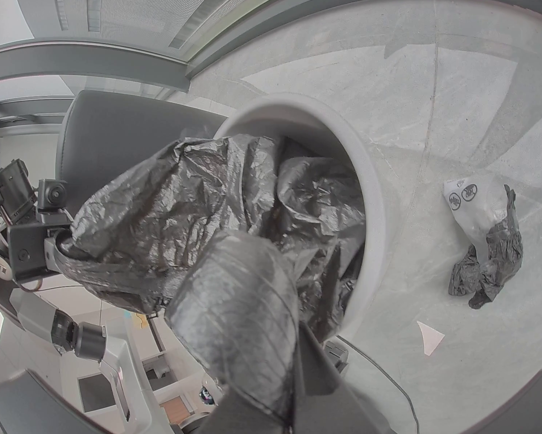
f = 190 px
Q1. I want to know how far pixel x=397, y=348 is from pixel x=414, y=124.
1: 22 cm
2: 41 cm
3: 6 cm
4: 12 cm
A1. 2: 41 cm

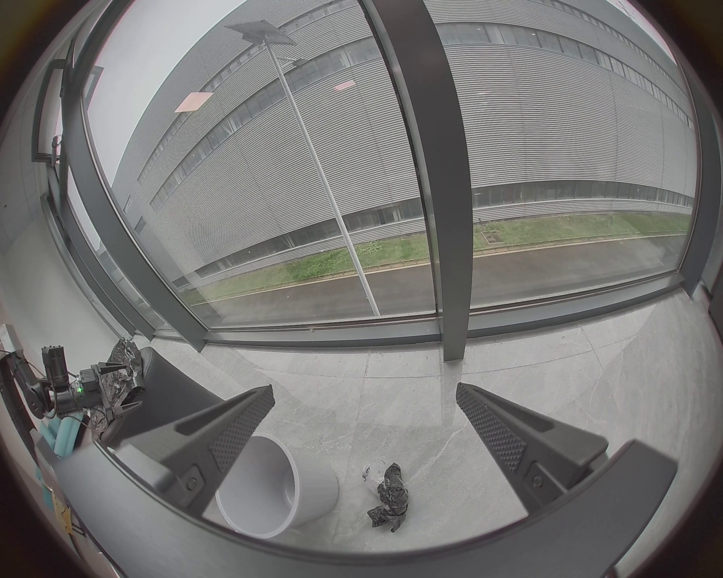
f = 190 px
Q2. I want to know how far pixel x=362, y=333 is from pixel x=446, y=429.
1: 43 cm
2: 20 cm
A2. 1: 43 cm

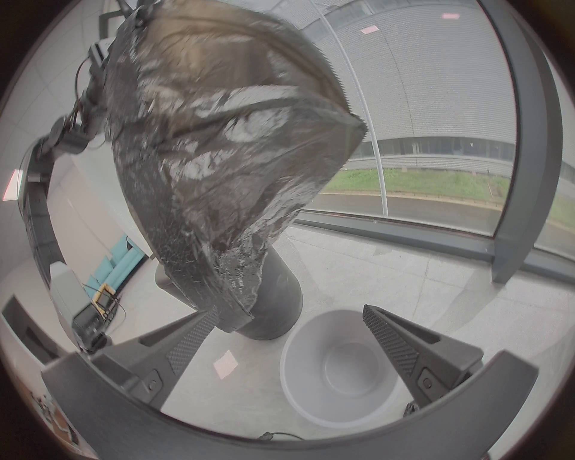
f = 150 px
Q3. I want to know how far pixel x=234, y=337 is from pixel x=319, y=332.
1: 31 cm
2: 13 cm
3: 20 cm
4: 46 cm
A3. 4: 46 cm

